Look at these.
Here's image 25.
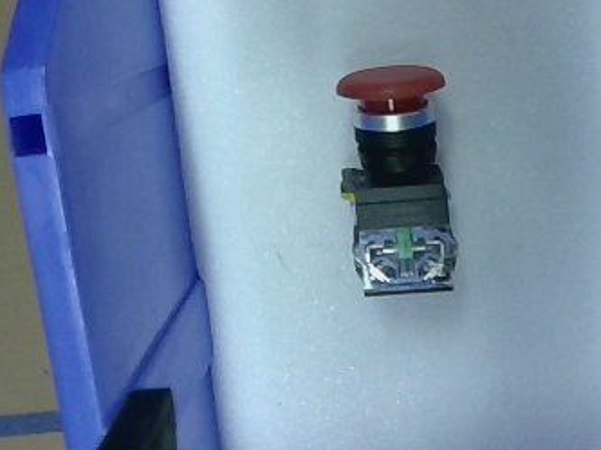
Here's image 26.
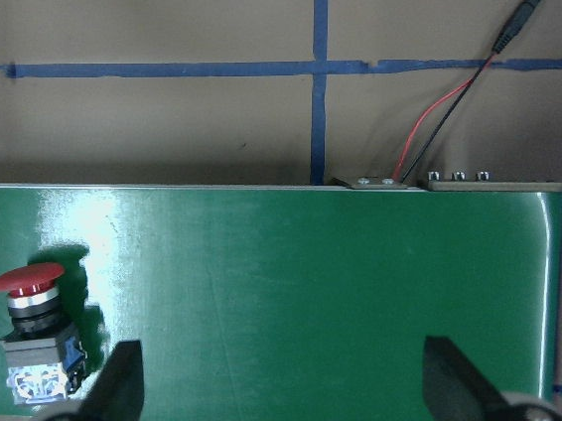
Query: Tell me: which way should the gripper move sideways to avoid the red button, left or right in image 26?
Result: right
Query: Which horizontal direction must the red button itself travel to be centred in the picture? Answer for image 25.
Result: left
